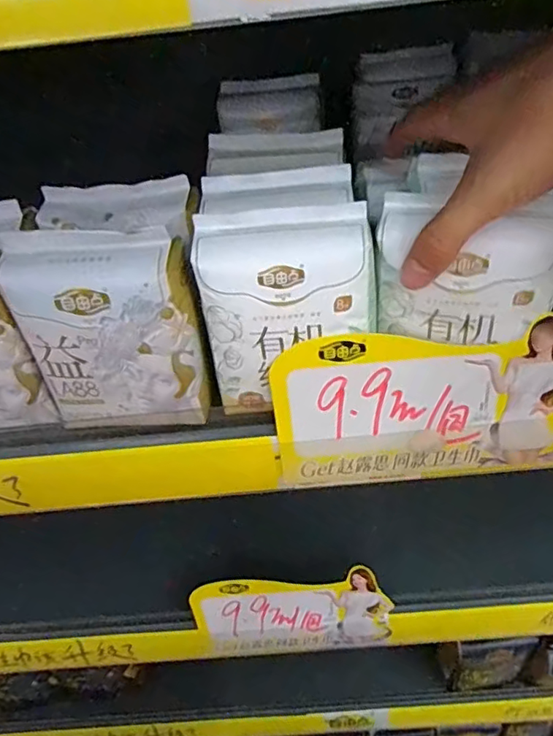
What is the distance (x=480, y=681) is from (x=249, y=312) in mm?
550

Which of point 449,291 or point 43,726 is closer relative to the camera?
point 449,291

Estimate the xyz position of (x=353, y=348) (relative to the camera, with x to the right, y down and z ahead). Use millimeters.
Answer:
(43, -10, 308)

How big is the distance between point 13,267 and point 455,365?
0.243 metres

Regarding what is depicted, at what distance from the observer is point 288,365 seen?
31.5 cm

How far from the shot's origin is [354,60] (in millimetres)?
557

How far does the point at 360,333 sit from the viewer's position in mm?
305

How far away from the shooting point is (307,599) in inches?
18.81

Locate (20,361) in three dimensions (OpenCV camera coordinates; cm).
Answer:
(-14.5, -0.3, 32.4)

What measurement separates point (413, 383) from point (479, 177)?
0.115 meters

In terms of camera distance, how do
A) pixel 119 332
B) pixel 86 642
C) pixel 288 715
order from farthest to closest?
pixel 288 715 → pixel 86 642 → pixel 119 332

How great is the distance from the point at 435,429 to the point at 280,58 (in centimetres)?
40.4

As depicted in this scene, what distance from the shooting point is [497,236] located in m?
0.276

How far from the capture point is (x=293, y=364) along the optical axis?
315 mm

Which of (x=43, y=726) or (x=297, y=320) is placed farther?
(x=43, y=726)

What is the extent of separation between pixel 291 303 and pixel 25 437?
0.616 feet

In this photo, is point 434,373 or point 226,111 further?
point 226,111

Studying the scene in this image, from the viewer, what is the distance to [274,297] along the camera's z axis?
29.4 cm

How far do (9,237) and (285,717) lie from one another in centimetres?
62.3

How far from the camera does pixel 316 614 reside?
1.594 ft

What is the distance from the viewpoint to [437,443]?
333 mm

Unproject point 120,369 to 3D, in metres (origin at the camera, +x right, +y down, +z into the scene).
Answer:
(-0.087, 0.002, 0.315)

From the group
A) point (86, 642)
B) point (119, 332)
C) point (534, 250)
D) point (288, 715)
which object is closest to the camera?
point (534, 250)
